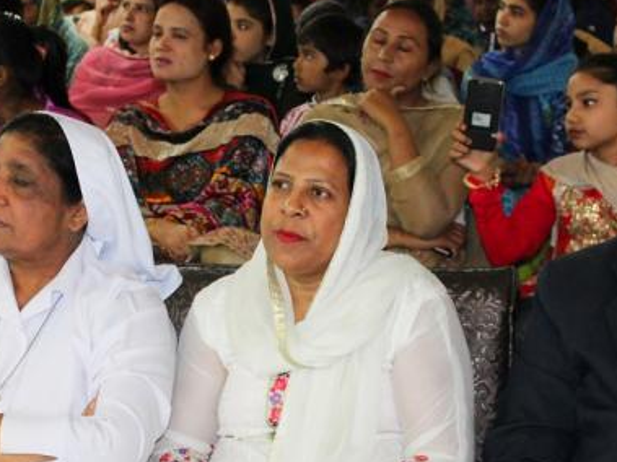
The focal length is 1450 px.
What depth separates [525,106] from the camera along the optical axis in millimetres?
5060

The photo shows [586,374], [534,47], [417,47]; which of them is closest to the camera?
[586,374]

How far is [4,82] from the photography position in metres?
4.12

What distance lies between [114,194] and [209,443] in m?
0.49

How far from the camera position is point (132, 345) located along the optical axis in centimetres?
253

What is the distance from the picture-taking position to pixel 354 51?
185 inches

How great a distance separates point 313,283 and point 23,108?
185cm

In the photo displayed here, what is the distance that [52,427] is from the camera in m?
2.40

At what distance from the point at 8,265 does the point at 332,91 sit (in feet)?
6.93

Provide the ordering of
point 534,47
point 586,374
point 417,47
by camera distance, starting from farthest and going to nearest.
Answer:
point 534,47
point 417,47
point 586,374

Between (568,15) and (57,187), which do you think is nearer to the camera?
(57,187)

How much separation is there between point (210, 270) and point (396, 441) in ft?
1.90

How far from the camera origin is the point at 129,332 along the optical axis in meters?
2.54

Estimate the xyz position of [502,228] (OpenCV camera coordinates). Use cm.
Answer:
(46, 0, 350)

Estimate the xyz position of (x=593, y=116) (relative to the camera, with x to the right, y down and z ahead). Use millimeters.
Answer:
(691, -278, 3629)

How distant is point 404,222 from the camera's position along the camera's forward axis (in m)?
3.83

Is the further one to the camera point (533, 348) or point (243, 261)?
point (243, 261)

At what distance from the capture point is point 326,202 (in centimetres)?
251

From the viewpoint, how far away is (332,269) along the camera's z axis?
8.17ft

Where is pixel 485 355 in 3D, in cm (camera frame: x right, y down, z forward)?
(32, 22, 263)

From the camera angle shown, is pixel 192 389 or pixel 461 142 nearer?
pixel 192 389

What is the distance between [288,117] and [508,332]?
1939 millimetres

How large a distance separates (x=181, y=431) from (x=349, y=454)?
0.31 metres
